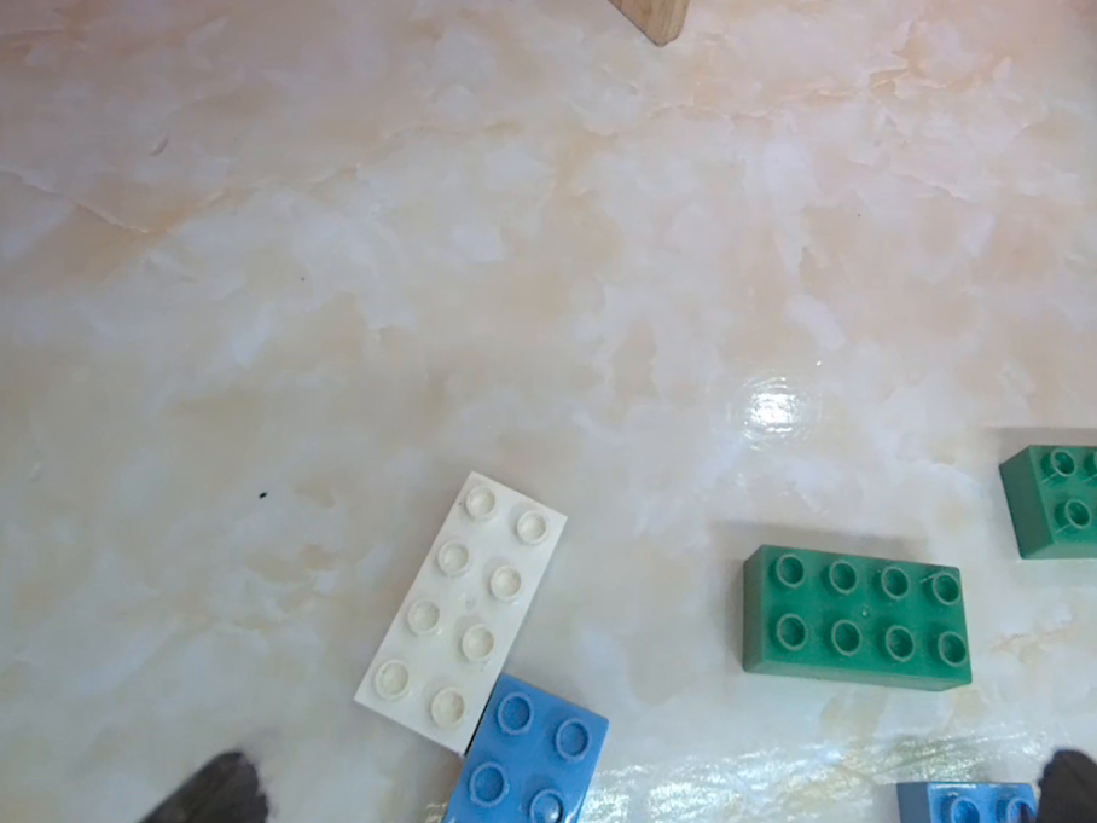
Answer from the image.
1. What is the longest measurement of the green brick located at (x=858, y=619)? Answer in a sentence.
I'd guess 0.066 meters.
2. Tell me how far into the scene the green brick located at (x=858, y=619) sits, measured from the camera. Tell me briefly.
Somewhere near 0.238 meters.
